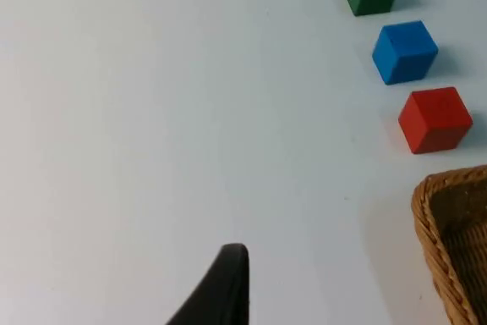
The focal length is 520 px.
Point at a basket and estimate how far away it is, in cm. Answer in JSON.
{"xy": [478, 214], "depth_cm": 49.5}
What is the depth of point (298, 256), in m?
0.485
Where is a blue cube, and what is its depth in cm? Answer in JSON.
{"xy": [404, 53], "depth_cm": 57.8}
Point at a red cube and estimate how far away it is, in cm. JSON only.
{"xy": [435, 119], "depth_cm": 52.8}
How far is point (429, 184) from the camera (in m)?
0.457
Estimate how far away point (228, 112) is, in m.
0.579
